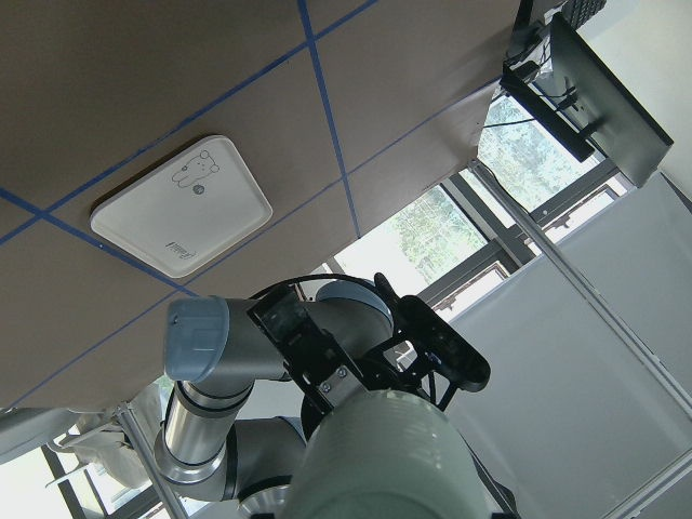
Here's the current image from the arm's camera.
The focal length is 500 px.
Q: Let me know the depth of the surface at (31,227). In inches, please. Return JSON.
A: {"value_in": 24.7}
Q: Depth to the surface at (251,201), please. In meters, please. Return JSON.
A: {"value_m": 0.883}
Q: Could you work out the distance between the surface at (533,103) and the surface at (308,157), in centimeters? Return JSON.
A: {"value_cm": 61.6}
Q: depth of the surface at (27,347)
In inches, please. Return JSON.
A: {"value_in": 33.5}
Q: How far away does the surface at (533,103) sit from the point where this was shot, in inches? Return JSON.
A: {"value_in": 46.3}
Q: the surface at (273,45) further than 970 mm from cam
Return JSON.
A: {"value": false}
